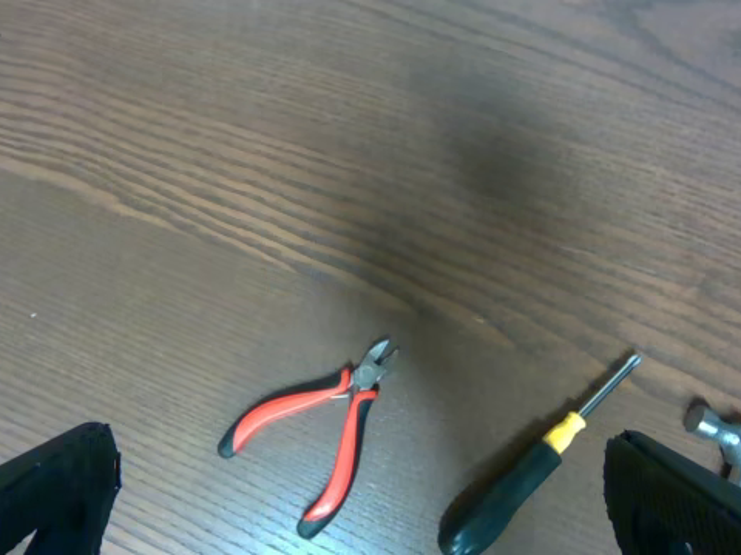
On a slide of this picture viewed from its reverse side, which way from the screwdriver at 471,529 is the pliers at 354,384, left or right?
Right
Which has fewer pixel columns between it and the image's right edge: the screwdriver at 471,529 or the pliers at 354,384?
The screwdriver
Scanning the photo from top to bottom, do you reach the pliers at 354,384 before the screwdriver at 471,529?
Yes
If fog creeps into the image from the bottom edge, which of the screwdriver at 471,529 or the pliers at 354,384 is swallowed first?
The screwdriver
